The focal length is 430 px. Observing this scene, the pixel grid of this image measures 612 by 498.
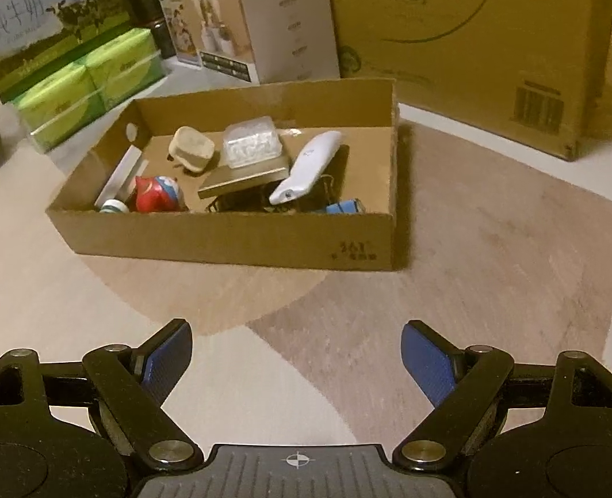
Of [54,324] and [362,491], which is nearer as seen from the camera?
[362,491]

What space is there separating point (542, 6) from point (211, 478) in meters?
0.42

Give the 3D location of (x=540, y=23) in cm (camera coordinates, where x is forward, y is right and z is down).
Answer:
(31.8, 22.2, -20.7)

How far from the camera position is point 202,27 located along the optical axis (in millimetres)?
468

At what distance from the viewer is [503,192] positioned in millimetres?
386

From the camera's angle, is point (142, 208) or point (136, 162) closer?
point (142, 208)

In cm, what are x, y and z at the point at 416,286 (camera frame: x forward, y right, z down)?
(33.6, 8.8, 3.0)

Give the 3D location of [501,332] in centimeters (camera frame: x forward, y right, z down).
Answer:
(29.5, 14.6, 6.4)

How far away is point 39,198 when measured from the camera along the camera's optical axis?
1.663 feet

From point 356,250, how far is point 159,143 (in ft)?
1.11

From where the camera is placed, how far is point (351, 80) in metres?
0.44

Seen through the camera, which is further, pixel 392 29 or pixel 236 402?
pixel 392 29

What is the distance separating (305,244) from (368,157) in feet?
0.53

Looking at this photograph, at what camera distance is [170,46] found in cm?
73.8

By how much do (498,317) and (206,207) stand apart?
30.1 cm

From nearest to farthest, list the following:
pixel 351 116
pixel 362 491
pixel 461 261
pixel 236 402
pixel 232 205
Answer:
1. pixel 362 491
2. pixel 236 402
3. pixel 461 261
4. pixel 232 205
5. pixel 351 116

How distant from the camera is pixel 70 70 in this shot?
0.58m

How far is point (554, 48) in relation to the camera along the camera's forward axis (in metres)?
0.33

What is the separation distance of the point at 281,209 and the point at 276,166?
0.04m

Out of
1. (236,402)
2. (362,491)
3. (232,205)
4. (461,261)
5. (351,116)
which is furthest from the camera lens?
(351,116)

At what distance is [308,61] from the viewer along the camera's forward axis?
0.50 m

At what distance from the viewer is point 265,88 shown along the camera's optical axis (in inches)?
18.40

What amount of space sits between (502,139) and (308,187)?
25.0 cm
